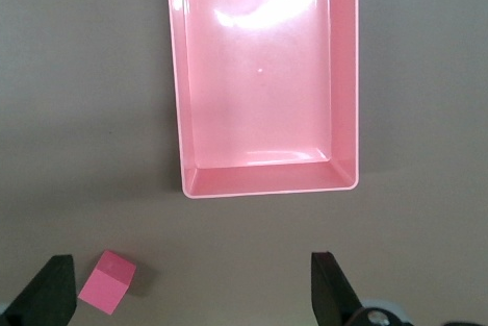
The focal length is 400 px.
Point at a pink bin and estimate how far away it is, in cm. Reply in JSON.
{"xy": [264, 21], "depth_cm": 60.9}
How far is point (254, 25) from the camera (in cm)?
61.0
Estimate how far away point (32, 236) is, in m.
0.675
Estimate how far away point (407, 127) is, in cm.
63.6
